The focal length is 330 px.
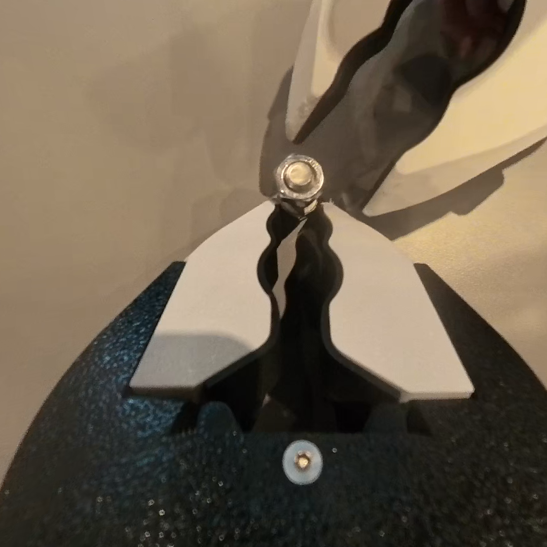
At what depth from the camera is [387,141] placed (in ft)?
0.471

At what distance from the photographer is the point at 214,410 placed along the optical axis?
2.52 inches

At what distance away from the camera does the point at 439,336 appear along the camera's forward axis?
0.074m

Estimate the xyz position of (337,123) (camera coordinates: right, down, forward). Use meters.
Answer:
(0.031, -0.071, 0.146)

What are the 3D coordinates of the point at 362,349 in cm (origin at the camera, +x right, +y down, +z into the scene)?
(2.0, 1.5, 7.2)

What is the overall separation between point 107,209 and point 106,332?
91 millimetres

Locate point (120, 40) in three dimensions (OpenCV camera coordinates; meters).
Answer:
(-0.076, -0.117, 0.158)

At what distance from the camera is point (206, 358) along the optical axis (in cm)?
7.3

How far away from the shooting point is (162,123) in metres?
0.153

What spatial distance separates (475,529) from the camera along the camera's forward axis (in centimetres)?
4.6

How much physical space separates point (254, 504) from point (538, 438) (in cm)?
4.8

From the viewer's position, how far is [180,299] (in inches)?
3.40

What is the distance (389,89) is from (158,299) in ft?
0.456

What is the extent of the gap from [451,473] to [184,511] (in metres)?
0.038

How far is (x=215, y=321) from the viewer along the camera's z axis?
0.263 ft

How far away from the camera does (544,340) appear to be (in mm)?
132

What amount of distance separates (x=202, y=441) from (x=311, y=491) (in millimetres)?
18
